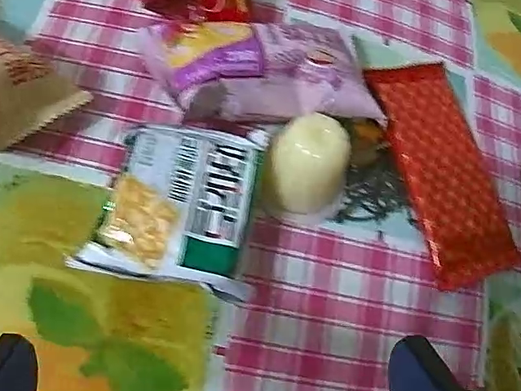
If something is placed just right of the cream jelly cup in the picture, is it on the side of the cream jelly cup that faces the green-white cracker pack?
no
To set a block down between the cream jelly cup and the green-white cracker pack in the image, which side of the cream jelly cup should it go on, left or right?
left
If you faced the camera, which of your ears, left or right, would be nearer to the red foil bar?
left
